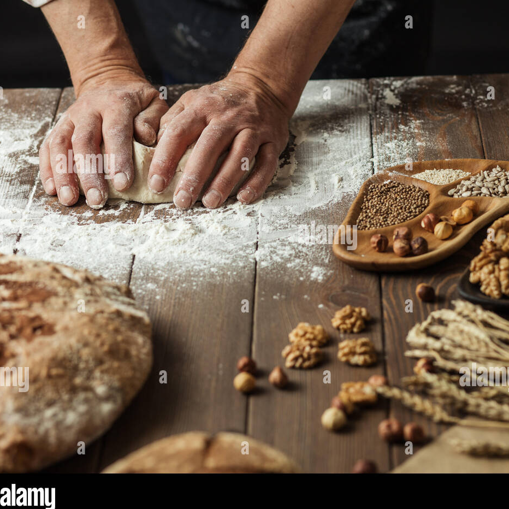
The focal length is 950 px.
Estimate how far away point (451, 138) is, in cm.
122.4
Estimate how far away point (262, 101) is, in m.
1.185
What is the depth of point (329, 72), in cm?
143.4
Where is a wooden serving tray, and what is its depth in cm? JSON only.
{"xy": [433, 206], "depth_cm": 106.3}
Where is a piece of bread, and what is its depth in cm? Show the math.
Location: (205, 456)
Edge pixels: (104, 469), (294, 462)
Apparent size = sqrt((294 - 104)^2 + (469 - 462)^2) = 190 px
True size: about 15.8 cm
Distance = focal length * true size / apparent size = 950 * 15.8 / 190 = 79.0 cm
